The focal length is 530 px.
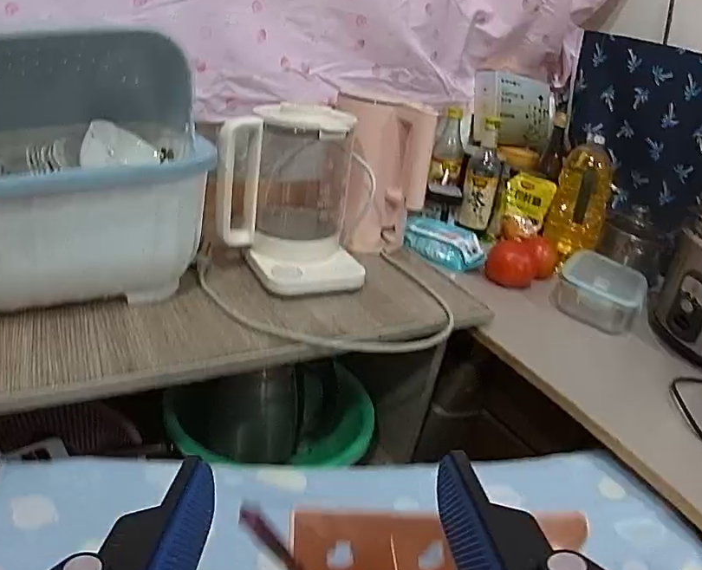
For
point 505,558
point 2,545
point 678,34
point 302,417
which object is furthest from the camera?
point 678,34

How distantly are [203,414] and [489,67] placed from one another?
3.057 ft

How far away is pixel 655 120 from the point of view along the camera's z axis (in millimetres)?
1020

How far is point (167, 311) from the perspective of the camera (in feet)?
1.955

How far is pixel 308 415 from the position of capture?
2.783 ft

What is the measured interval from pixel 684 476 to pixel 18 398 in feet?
2.345

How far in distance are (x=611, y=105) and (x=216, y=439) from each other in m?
1.118

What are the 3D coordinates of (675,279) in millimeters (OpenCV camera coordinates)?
(535, -18, 763)

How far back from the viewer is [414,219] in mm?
1023

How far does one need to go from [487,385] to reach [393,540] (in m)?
0.645

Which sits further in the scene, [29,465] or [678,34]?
[678,34]

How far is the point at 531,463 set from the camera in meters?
0.554

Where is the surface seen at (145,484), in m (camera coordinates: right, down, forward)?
(-0.188, 0.181, 0.438)

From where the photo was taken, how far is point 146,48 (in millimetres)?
583

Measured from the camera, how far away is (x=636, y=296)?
0.780 meters

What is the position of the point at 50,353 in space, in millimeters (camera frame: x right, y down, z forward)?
(-310, 67, 486)

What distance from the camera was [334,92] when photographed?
894 mm

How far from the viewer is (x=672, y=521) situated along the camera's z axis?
0.480m

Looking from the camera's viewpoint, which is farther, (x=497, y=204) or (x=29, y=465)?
(x=497, y=204)

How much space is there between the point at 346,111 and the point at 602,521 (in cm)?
63.7

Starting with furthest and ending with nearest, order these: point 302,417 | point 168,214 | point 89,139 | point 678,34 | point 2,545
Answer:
1. point 678,34
2. point 302,417
3. point 89,139
4. point 168,214
5. point 2,545

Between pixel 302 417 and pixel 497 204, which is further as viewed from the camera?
pixel 497 204

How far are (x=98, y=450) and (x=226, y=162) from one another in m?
0.469
